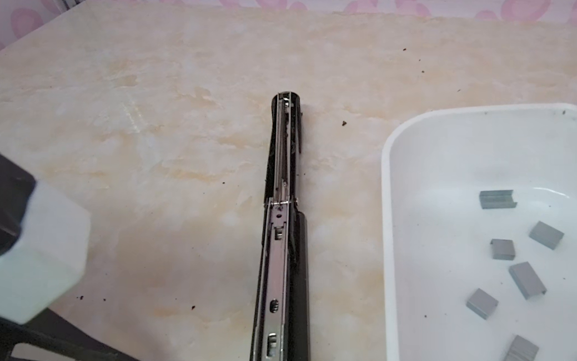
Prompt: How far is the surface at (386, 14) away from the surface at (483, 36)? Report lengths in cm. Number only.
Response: 14.4

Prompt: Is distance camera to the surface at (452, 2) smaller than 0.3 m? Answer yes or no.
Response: no

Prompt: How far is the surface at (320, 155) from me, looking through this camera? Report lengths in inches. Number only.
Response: 13.9

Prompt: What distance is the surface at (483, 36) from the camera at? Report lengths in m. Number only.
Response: 0.460

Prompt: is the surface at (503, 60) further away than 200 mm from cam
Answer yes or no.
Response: yes

